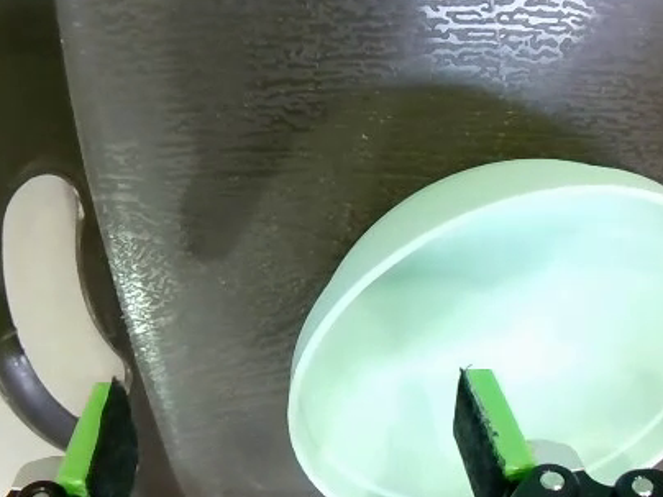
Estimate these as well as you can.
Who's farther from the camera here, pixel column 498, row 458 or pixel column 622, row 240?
pixel column 622, row 240
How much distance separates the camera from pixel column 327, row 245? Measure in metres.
~0.169 metres
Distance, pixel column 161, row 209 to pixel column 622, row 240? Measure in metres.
~0.127 metres
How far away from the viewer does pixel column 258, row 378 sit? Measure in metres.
~0.196 metres
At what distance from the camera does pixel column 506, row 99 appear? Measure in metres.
~0.149 metres
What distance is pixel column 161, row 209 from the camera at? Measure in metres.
~0.161 metres
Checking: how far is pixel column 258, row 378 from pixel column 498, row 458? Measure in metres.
~0.103 metres
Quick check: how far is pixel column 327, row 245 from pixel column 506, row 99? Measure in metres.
~0.064 metres
